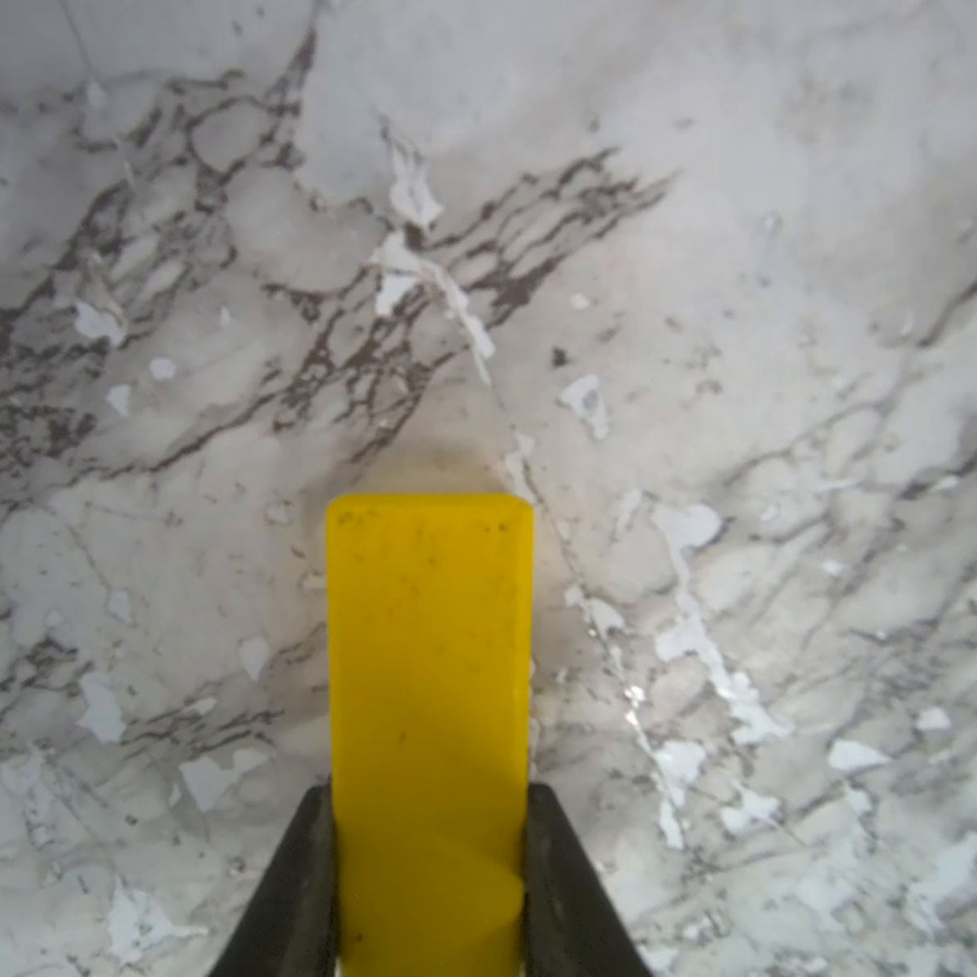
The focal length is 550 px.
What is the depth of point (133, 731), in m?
0.10
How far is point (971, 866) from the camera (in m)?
0.10
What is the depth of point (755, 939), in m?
0.10
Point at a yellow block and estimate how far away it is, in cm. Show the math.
Pixel: (431, 558)
Opposite edges: (332, 736), (527, 736)
Span in pixels = 527 - 332 = 195 px
True span ≈ 2.8 cm
Distance from the camera = focal length * true span / span in pixels = 550 * 2.8 / 195 = 7.9 cm
